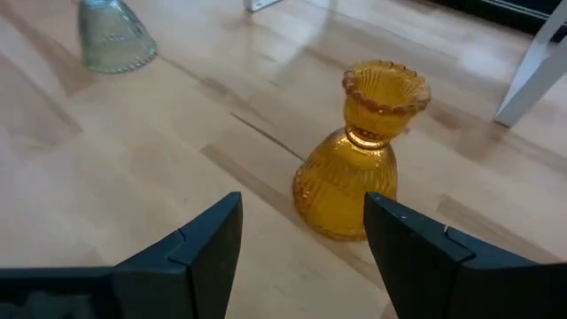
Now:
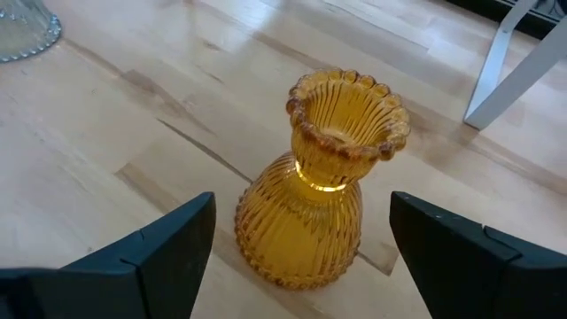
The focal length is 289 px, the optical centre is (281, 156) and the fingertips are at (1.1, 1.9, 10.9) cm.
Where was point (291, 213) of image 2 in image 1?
[340, 172]
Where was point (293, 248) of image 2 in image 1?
[340, 204]
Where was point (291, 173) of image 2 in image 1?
[341, 143]
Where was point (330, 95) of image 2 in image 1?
[372, 77]
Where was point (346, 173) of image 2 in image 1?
[383, 129]
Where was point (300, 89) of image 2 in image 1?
[351, 72]
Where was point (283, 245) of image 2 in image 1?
[332, 201]
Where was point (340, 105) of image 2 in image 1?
[380, 85]
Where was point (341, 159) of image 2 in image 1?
[380, 113]
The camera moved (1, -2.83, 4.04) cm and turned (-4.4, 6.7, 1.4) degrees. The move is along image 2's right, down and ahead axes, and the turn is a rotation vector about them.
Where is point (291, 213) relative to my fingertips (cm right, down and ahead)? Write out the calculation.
In image 1: (340, 172)
Lens distortion: small
With the camera's turn undone = (340, 172) rotated by (4.4, -6.7, -1.4) degrees = (306, 149)
Parallax in y = 149 - 213 = -64 px
Pixels from centre = 149 - 156 = -7 px
Depth = (focal length * move down - pixels from centre * move ahead) / parallax = (289 * (-2.83) - (-7) * 4.04) / (-64) = (-817.87 - (-28.28)) / (-64) = -789.59 / (-64) = 12.3 cm
Right of the camera = (x - centre x) * depth / focal length = (291 - 281) * 12.3 / 289 = 0.4 cm
Down from the camera = (y - centre y) * depth / focal length = (213 - 156) * 12.3 / 289 = 2.4 cm
From the fingertips = (right, down, depth) - fingertips = (0.4, 2.4, 12.3) - (1.1, 1.9, 10.9) = (-0.7, 0.5, 1.4) cm
Between the fingers? maybe
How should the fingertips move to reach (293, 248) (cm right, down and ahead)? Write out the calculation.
In image 1: (340, 204)
Lens distortion: small
With the camera's turn undone = (340, 204) rotated by (4.4, -6.7, -1.4) degrees = (306, 180)
Parallax in y = 180 - 248 = -68 px
Pixels from centre = 180 - 156 = 24 px
Depth = (focal length * move down - pixels from centre * move ahead) / parallax = (289 * (-2.83) - 24 * 4.04) / (-68) = (-817.87 - 96.96) / (-68) = -914.83 / (-68) = 13.5 cm
Right of the camera = (x - centre x) * depth / focal length = (293 - 281) * 13.5 / 289 = 0.6 cm
Down from the camera = (y - centre y) * depth / focal length = (248 - 156) * 13.5 / 289 = 4.3 cm
From the fingertips = (right, down, depth) - fingertips = (0.6, 4.3, 13.5) - (1.1, 1.9, 10.9) = (-0.5, 2.4, 2.6) cm
Between the fingers? no
